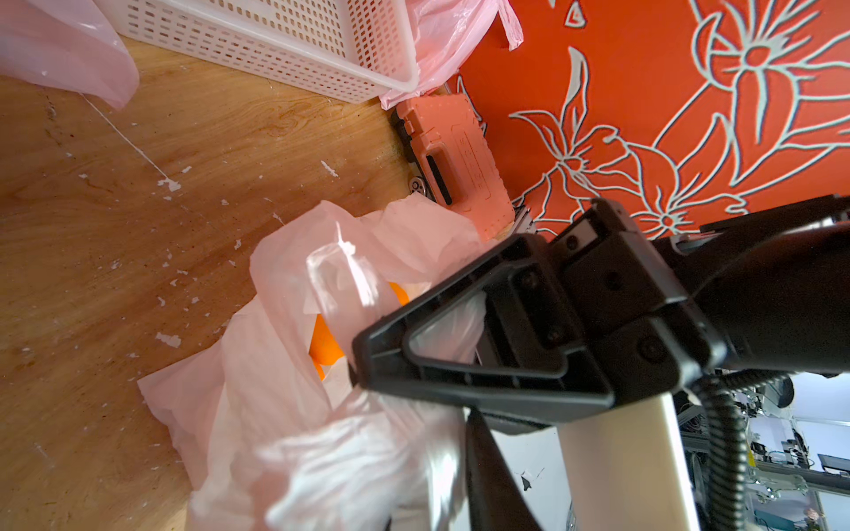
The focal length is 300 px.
Along the approach vector, what's the offset from the TCP to the pink bag at (81, 54)? A rough figure will do. -> Approx. 0.20 m.
Estimate the sideways and vertical offset of the pink bag at (81, 54) from the gripper's line of sight. A rough figure will do. -> 0.26 m to the left and 0.11 m up.
